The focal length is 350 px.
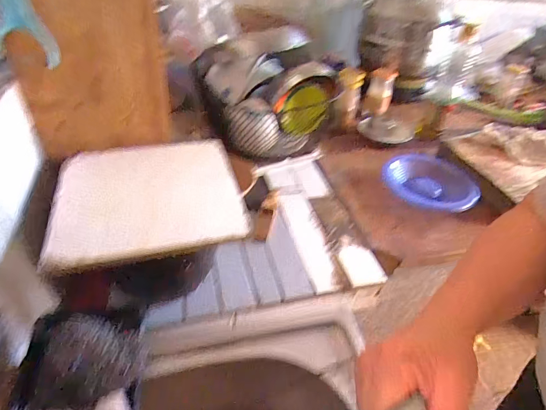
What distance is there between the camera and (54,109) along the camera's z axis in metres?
0.435

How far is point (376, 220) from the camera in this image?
0.636 m

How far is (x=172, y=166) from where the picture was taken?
0.468 metres

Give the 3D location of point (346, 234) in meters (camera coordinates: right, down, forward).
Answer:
(0.126, 0.050, 0.605)

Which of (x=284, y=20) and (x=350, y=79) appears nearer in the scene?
(x=350, y=79)

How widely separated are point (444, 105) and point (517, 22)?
32.81 inches

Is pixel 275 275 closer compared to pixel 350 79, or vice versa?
pixel 275 275

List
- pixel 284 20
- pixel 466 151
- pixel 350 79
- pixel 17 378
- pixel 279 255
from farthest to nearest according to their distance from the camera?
pixel 284 20, pixel 350 79, pixel 466 151, pixel 279 255, pixel 17 378

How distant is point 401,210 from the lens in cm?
65.9

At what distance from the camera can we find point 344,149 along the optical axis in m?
0.807

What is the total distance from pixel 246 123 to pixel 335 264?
29.3 centimetres

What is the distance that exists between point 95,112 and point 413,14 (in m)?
1.071

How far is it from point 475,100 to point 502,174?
481mm

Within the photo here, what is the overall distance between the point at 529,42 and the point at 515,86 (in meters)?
0.324

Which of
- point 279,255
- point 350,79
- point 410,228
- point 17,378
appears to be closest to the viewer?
point 17,378

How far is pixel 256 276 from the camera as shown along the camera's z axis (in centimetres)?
53.2

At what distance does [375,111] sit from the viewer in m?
0.976

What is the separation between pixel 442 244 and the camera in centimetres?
60.3

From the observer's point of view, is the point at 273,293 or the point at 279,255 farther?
the point at 279,255

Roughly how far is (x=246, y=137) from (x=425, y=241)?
0.369 meters

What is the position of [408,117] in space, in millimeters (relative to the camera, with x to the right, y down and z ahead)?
(412, -266, 1075)

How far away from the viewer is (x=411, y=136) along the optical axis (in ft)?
2.835

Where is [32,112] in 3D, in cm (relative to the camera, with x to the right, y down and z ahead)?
(-29.3, -11.2, 43.0)
